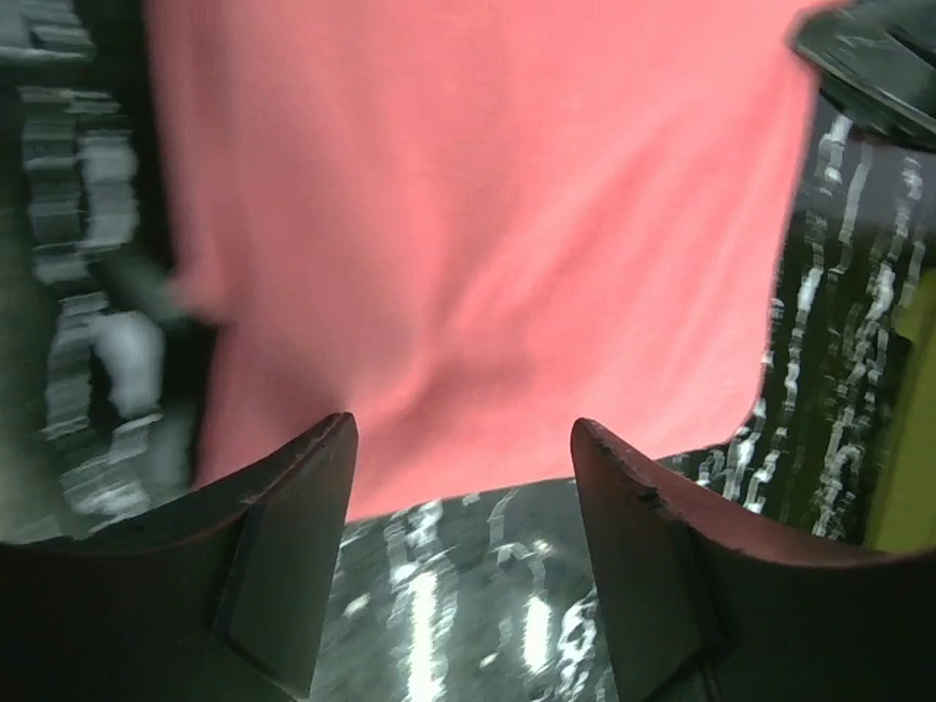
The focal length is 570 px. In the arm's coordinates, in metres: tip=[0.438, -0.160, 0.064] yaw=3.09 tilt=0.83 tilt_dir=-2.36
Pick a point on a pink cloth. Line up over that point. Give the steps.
Pink cloth: at (476, 225)
Spot straight below the gripper: (410, 399)
Error right in the image: about 0.020 m
Error up in the image: about 0.049 m
Image right, in the arm's axes = (cos(yaw), sin(yaw)) = (cos(3.09), sin(3.09)) = (-0.999, 0.052)
Image up, in the arm's axes = (-sin(yaw), cos(yaw)) = (-0.052, -0.999)
Move = error right * image right + error up * image up = 0.020 * (-0.999, 0.052) + 0.049 * (-0.052, -0.999) = (-0.023, -0.048) m
Target = tip + move = (0.438, -0.160) + (-0.023, -0.048) = (0.415, -0.208) m
Length of the move = sqrt((-0.023)^2 + (-0.048)^2) = 0.053 m
Already lined up (within 0.02 m)? 0.053 >= 0.02, so no
